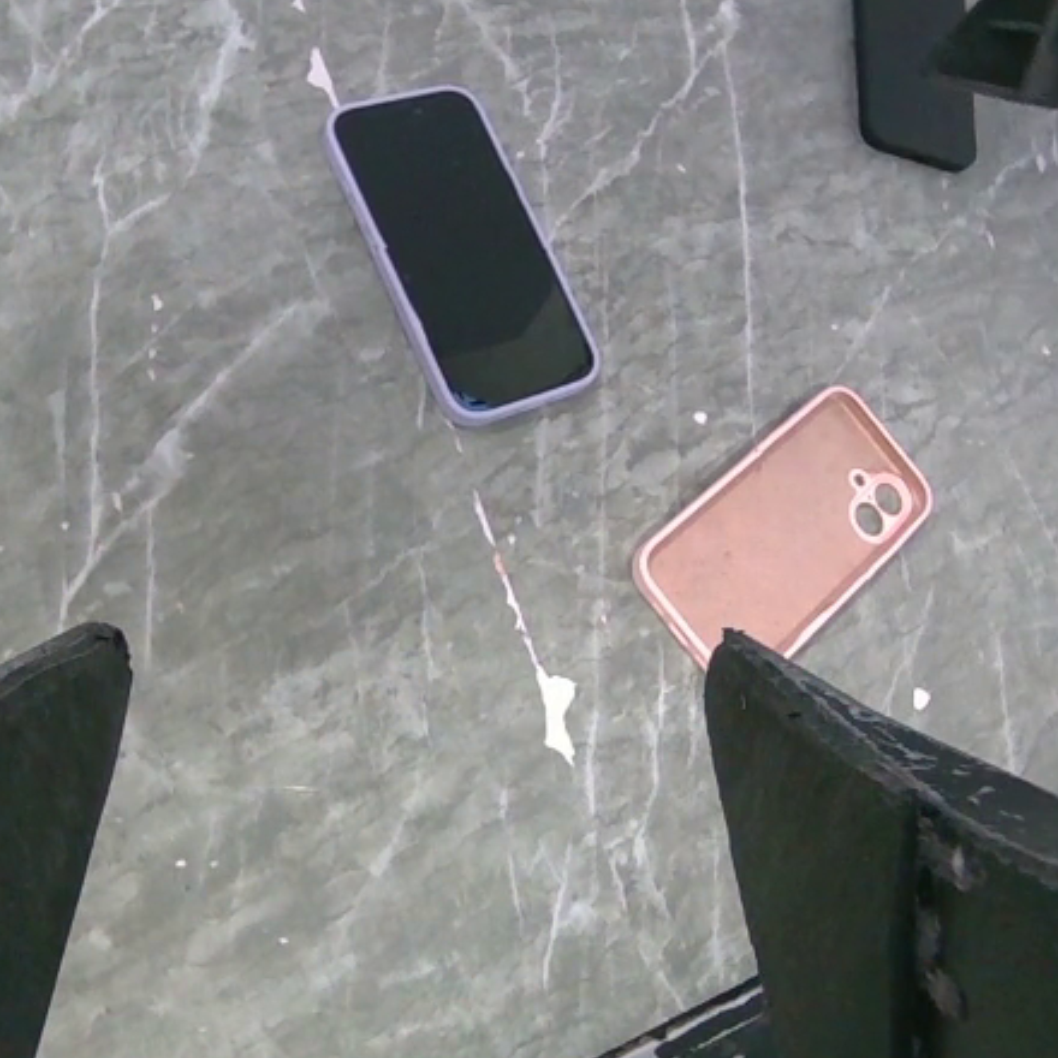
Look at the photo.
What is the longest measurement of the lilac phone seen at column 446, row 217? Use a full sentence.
The maximum extent of the lilac phone seen at column 446, row 217 is roughly 0.151 m.
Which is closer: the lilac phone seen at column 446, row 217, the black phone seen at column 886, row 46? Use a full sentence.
When the lilac phone seen at column 446, row 217 and the black phone seen at column 886, row 46 are compared by distance to the camera, the closer is the lilac phone.
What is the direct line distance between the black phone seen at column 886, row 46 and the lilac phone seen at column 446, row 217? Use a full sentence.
The black phone seen at column 886, row 46 and the lilac phone seen at column 446, row 217 are 0.303 m apart.
